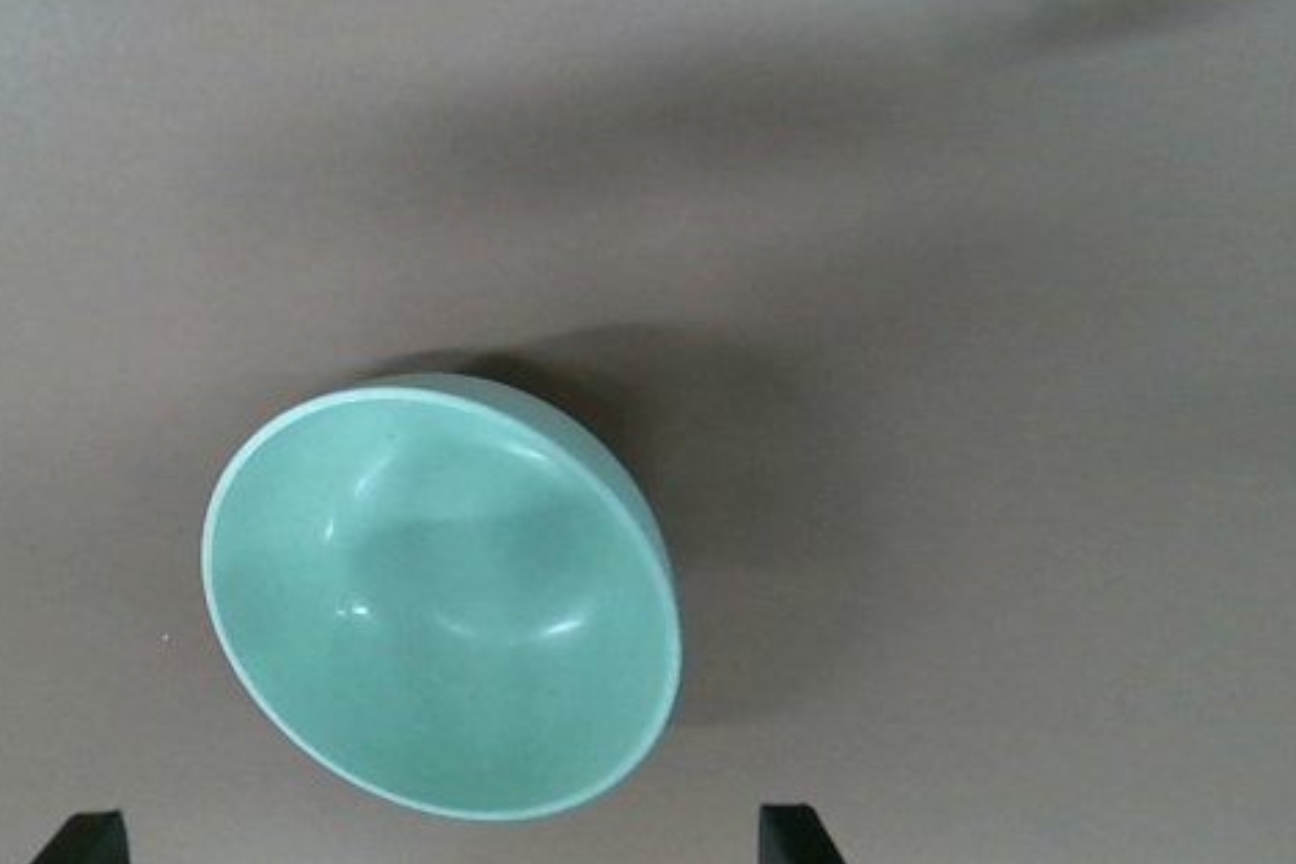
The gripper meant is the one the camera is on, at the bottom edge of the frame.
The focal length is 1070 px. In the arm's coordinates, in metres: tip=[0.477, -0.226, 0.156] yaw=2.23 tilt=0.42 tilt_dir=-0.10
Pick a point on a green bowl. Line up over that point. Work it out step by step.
Green bowl: at (438, 584)
Going straight down, the gripper lands at: (617, 468)
Gap right in the picture ~ -0.060 m
Gap up in the picture ~ -0.058 m
Picture right, in the arm's axes = (cos(yaw), sin(yaw)) = (cos(2.23), sin(2.23)) = (-0.612, 0.790)
Picture up, in the arm's axes = (-sin(yaw), cos(yaw)) = (-0.790, -0.612)
Move = gap right * picture right + gap up * picture up = -0.060 * (-0.612, 0.790) + (-0.058) * (-0.790, -0.612) = (0.083, -0.012) m
Target = tip + move = (0.477, -0.226) + (0.083, -0.012) = (0.560, -0.238) m
Distance to move = sqrt(0.083**2 + (-0.012)**2) = 0.084 m
Already lined up (within 0.02 m)? 0.084 >= 0.02, so no
